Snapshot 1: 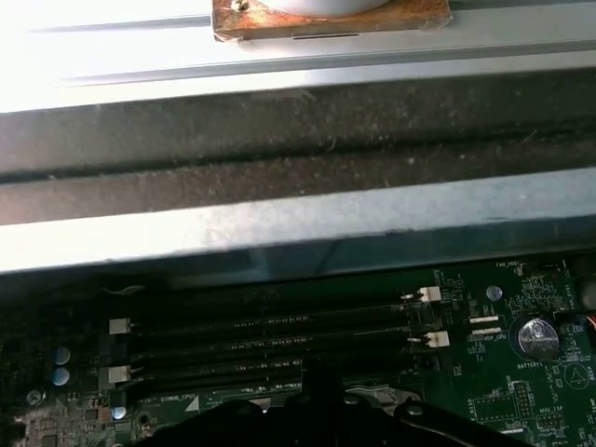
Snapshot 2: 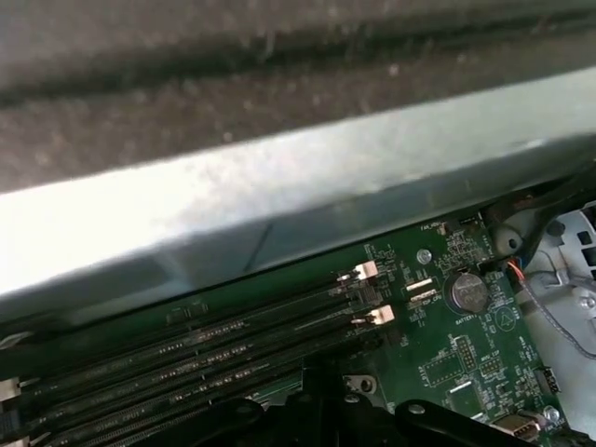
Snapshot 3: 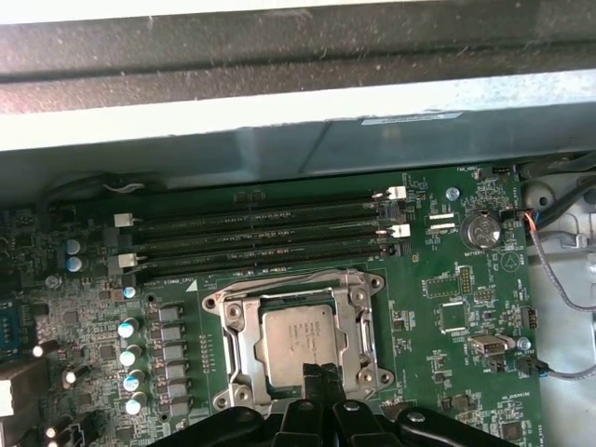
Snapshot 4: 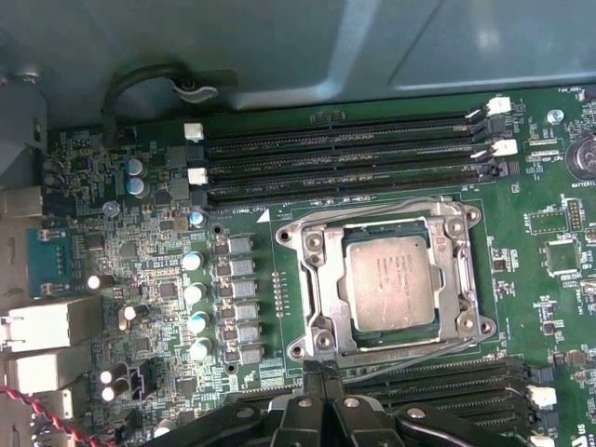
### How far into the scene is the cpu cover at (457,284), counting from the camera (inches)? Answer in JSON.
{"answer_in": 7}

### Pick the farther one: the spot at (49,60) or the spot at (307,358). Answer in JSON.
{"answer": "spot at (307,358)"}

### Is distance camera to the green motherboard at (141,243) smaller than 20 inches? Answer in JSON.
{"answer": true}

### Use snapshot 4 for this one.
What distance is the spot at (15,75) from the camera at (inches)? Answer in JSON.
{"answer_in": 5}

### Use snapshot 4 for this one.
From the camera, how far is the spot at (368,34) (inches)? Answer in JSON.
{"answer_in": 5}

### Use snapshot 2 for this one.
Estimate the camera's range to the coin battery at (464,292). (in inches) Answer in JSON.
{"answer_in": 7}

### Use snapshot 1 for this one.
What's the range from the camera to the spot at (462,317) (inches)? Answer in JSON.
{"answer_in": 7}

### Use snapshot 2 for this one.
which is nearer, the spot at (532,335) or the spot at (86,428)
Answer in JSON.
{"answer": "spot at (86,428)"}

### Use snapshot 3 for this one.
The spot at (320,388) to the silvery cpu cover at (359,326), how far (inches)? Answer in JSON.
{"answer_in": 3}

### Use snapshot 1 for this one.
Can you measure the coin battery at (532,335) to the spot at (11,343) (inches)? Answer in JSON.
{"answer_in": 10}

